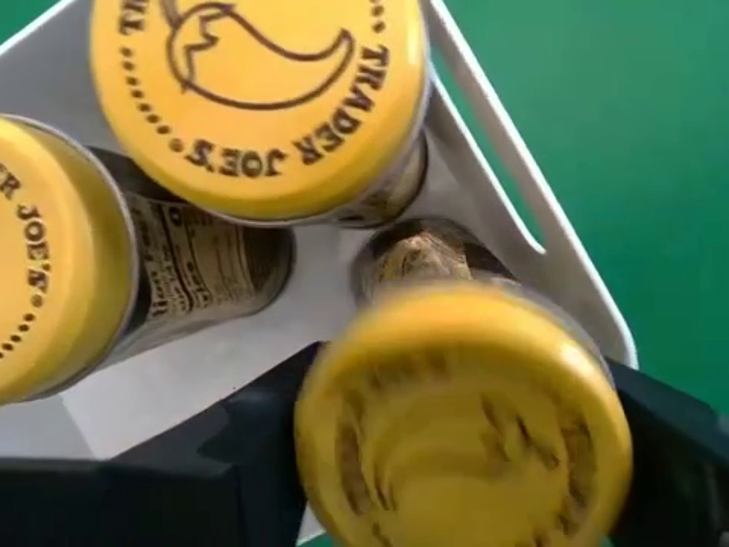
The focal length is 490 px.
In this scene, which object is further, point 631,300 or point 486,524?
point 631,300

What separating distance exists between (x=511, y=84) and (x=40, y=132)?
0.146 m

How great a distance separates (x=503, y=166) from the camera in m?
0.167

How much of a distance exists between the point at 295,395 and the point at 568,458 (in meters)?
0.042

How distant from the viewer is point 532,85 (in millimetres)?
171

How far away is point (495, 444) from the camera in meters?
0.068

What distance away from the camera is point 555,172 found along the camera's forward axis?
0.569 feet

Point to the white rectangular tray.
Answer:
[541, 249]

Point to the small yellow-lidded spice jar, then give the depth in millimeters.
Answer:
[460,414], 68 millimeters

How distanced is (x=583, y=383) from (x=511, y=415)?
0.011 meters

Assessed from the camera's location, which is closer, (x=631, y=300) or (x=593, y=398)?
(x=593, y=398)

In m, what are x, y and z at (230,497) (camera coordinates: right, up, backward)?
(-0.017, -0.028, -0.063)

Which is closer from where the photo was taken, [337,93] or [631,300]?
[337,93]

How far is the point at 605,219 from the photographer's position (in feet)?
0.568

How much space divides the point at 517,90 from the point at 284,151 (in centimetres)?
13.3

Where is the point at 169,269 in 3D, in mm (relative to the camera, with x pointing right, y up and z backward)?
(-39, 1, -100)

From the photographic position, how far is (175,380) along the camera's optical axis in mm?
190

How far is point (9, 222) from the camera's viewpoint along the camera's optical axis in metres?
0.073

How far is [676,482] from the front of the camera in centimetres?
6.2
